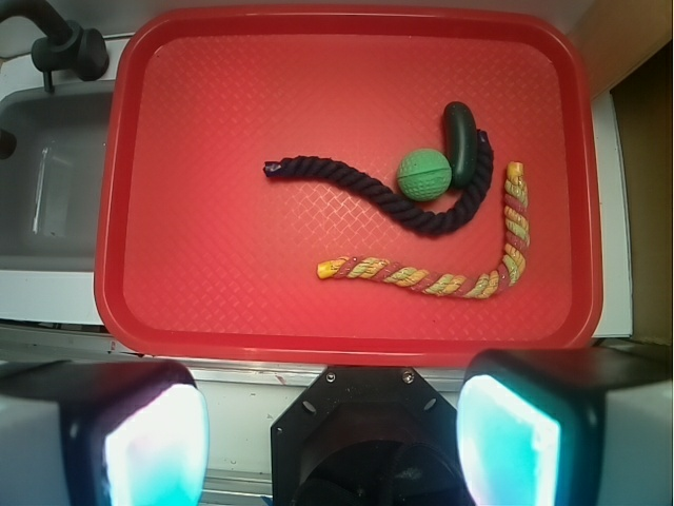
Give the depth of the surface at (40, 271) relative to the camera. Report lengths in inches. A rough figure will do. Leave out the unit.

13

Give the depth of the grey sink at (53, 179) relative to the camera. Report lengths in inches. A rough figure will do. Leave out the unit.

13

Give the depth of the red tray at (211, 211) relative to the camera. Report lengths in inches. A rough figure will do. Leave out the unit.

12

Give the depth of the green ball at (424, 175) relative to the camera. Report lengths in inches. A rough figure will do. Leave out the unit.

10

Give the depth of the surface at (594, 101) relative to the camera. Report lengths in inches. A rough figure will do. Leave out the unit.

12

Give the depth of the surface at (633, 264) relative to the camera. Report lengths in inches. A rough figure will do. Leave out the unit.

11

